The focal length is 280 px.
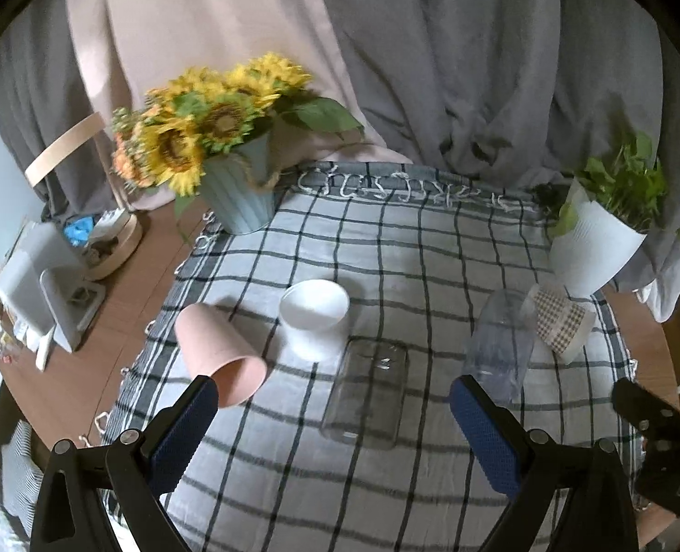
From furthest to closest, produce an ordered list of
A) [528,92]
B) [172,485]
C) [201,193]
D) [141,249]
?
[141,249], [201,193], [528,92], [172,485]

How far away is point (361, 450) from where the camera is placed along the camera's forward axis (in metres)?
0.230

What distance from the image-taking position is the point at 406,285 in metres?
0.356

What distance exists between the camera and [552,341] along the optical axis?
0.254m

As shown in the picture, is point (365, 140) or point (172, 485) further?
point (365, 140)

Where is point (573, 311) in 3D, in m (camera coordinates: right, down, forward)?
(0.266, 0.034, 0.238)

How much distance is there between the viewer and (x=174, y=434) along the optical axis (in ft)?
0.213

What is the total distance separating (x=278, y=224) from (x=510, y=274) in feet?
1.214

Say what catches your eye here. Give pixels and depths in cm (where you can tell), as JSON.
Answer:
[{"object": "pink cup", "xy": [218, 353], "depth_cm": 23.1}, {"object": "checked cloth", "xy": [383, 243], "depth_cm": 40.2}, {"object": "clear square glass", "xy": [369, 394]}, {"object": "clear plastic cup", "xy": [498, 348]}, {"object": "white cup", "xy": [314, 316], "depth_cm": 27.3}, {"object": "white plant pot", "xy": [590, 248]}]

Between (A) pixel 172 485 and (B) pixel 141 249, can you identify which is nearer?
(A) pixel 172 485

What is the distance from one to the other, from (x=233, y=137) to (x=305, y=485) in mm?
349

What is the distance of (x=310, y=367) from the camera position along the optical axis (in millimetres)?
291

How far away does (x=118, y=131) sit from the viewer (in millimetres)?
239

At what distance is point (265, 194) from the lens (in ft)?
1.360

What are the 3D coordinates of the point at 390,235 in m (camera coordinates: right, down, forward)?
(0.075, -0.062, 0.420)

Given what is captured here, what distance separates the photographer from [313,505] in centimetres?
19.5

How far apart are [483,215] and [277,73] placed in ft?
1.283

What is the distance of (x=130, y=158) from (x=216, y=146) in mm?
116
